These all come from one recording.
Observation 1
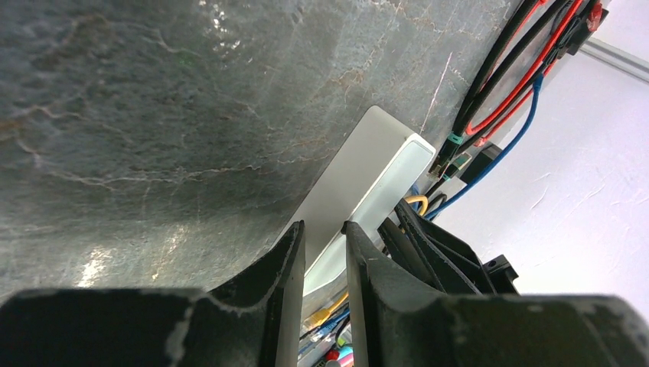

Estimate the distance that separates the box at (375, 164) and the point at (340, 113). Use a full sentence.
Between the box at (375, 164) and the point at (340, 113), the distance is 2.9 centimetres.
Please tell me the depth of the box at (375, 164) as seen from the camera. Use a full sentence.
From the viewpoint of this photo, the box at (375, 164) is 14.1 centimetres away.
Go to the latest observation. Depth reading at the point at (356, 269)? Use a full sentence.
The distance between the camera and the point at (356, 269) comes out to 8.9 centimetres.
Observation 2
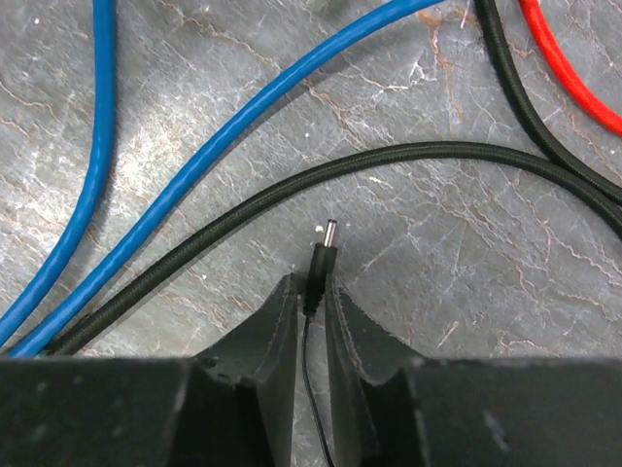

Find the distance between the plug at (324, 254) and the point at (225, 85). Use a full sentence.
The actual distance between the plug at (324, 254) and the point at (225, 85) is close to 6.9 centimetres.
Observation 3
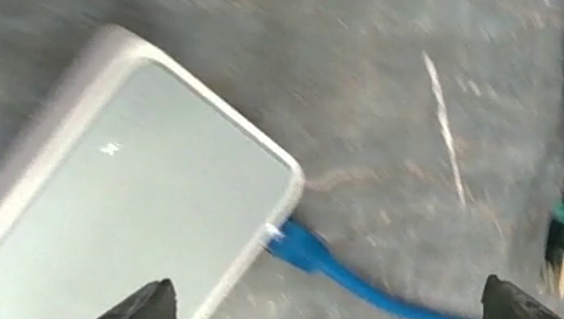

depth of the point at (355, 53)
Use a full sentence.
The point at (355, 53) lies at roughly 24.1 centimetres from the camera.
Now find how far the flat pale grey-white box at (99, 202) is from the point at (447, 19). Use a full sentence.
Measured in 3D, the distance from the point at (447, 19) to the flat pale grey-white box at (99, 202) is 13.8 centimetres.
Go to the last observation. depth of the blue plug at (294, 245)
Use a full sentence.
The camera is separated from the blue plug at (294, 245) by 23.8 centimetres.
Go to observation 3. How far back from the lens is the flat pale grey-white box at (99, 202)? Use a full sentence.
The distance from the camera to the flat pale grey-white box at (99, 202) is 19.2 centimetres.
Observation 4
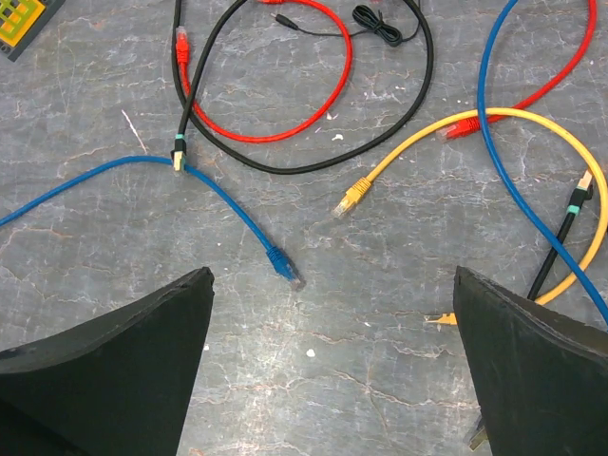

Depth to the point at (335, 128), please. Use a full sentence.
Along the camera's viewing axis, the point at (335, 128) is 40.3 centimetres out.
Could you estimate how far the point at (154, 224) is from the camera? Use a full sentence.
The point at (154, 224) has a depth from the camera of 43.0 centimetres.
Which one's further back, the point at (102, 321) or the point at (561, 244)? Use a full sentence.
Between the point at (561, 244) and the point at (102, 321), the one that lies farther from the camera is the point at (561, 244).
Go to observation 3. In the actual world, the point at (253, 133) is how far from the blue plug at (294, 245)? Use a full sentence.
As the crow flies, the point at (253, 133) to the blue plug at (294, 245) is 4.9 centimetres.
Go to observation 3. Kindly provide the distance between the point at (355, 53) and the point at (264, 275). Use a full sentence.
As the crow flies, the point at (355, 53) to the point at (264, 275) is 8.3 centimetres.
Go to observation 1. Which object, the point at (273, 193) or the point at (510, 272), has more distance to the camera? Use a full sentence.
Ranking the point at (273, 193) and the point at (510, 272) by depth, the farther comes out as the point at (510, 272).
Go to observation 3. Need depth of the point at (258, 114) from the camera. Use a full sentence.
The distance from the camera to the point at (258, 114) is 23.2 centimetres.
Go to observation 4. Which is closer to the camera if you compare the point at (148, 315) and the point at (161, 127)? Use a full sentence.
The point at (148, 315) and the point at (161, 127) differ in depth, and the closer of them is the point at (148, 315).
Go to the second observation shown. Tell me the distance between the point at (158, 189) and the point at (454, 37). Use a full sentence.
The distance from the point at (158, 189) to the point at (454, 37) is 12.2 centimetres.
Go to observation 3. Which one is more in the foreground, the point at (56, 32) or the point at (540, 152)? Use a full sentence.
For the point at (56, 32) versus the point at (540, 152), closer to the camera is the point at (56, 32).
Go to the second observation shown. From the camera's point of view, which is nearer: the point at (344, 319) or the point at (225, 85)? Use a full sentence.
Checking the point at (344, 319) against the point at (225, 85), the one with less depth is the point at (344, 319).
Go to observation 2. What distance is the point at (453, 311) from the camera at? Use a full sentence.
The distance between the lens and the point at (453, 311) is 16.3 centimetres.
